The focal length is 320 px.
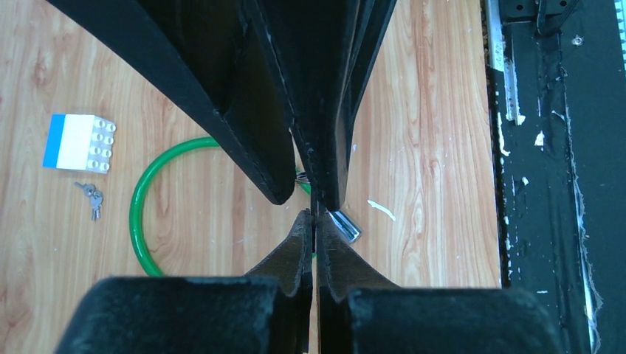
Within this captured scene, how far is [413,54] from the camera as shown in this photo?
34.4 centimetres

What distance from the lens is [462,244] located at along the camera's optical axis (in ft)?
1.02

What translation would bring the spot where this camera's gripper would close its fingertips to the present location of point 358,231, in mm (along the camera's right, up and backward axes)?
(40, -33, -163)

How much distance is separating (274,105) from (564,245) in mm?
327

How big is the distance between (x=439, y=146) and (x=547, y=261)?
0.15 m

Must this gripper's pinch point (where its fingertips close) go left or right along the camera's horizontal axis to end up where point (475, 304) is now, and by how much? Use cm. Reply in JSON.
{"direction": "right", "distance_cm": 1.8}

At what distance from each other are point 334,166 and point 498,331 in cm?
5.9

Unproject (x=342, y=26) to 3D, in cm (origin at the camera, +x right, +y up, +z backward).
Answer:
(0.4, 2.4, -5.0)

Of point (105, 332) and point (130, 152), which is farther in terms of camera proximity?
point (130, 152)

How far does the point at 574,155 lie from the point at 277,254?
0.34 m

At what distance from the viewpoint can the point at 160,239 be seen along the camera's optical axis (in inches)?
14.32

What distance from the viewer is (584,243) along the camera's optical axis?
11.49 inches

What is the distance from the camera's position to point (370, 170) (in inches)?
13.21

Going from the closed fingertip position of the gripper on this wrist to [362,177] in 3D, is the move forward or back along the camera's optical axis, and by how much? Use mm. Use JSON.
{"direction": "forward", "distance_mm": 187}

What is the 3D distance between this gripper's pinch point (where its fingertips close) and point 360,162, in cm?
19.8

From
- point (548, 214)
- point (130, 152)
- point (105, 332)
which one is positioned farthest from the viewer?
point (130, 152)

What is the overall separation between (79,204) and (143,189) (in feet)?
0.32

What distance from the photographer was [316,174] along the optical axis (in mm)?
89

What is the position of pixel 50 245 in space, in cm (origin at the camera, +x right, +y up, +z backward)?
(-32.8, -8.0, -38.6)

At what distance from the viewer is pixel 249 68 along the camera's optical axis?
82 millimetres

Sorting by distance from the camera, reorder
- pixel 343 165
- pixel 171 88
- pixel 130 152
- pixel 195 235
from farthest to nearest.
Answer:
pixel 130 152 > pixel 195 235 > pixel 343 165 > pixel 171 88

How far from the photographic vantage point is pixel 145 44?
5.6 centimetres

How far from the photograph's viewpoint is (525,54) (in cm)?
32.5

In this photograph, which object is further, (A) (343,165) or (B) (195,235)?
(B) (195,235)

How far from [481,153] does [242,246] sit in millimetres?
267

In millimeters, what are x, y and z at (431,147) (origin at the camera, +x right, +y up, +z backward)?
(116, 34, -329)

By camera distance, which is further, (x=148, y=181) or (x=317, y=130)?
(x=148, y=181)
